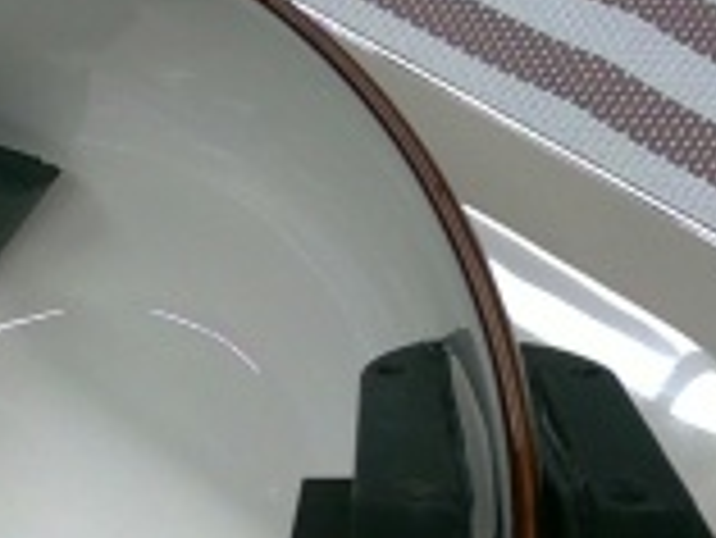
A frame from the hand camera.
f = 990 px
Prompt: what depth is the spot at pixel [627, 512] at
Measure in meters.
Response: 0.067

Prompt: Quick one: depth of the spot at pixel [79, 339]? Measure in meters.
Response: 0.137

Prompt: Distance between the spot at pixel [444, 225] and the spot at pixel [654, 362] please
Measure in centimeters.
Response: 8.7

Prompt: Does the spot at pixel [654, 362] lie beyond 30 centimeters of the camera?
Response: no

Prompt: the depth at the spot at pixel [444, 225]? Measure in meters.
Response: 0.083

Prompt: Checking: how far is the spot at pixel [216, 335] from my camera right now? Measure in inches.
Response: 5.2

